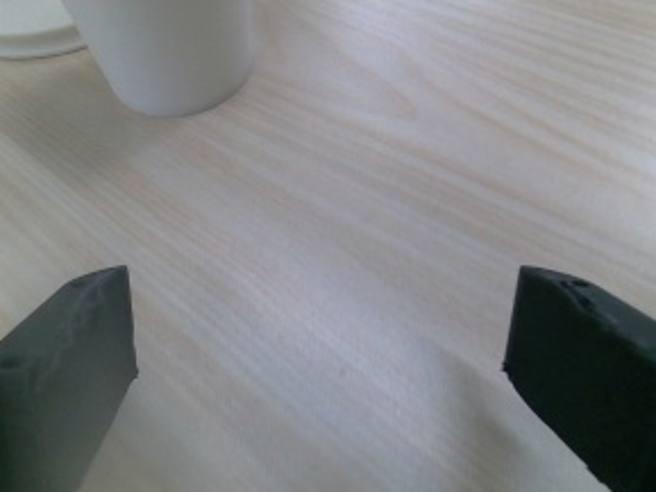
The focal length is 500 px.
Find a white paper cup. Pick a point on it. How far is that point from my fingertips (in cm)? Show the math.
Where the fingertips would meet: at (317, 291), depth ≈ 11.2 cm
White paper cup: at (166, 39), depth ≈ 15.4 cm
Forward = object depth - fingertip depth = 15.4 - 11.2 = 4.2 cm
Right of the fingertips ≈ -4.4 cm
Down from the fingertips ≈ -7.6 cm
Distance = √(forward² + right² + down²) = √(4.2² + (-4.4)² + (-7.6)²) = 9.7 cm
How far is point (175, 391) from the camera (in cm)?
12.5
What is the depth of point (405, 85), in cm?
17.8
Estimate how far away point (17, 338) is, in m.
0.069
